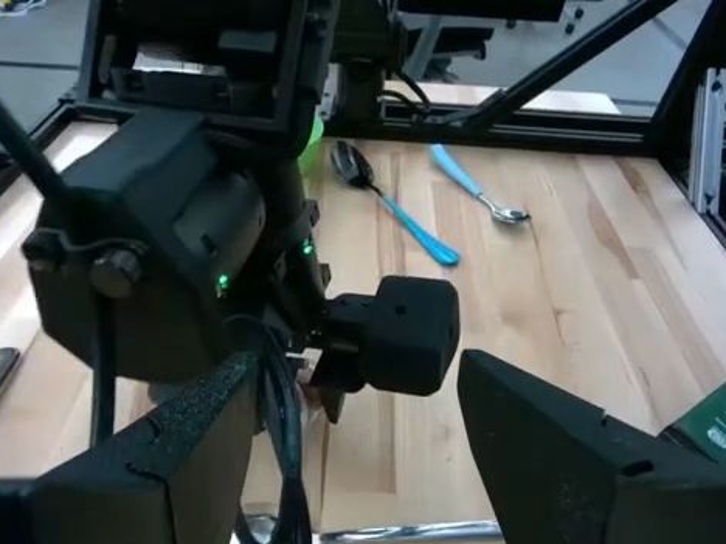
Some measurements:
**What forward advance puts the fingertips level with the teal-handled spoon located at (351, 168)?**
446 millimeters

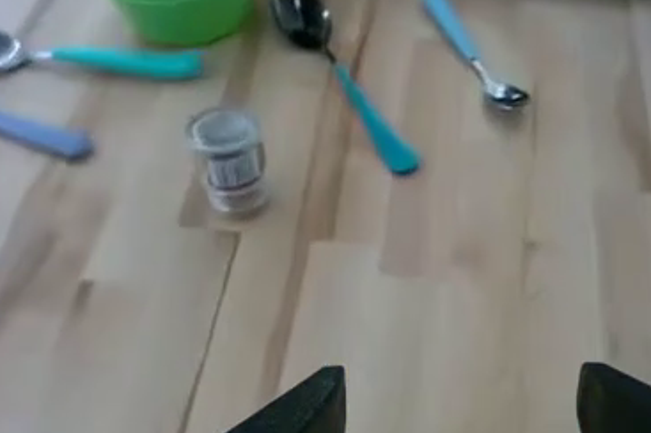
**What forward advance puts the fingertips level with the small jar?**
237 millimeters

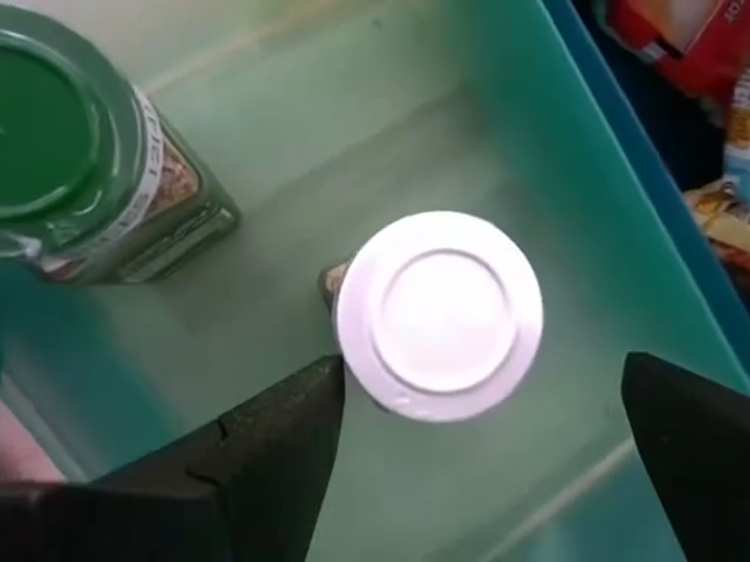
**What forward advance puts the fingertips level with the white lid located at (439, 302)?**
5 millimeters

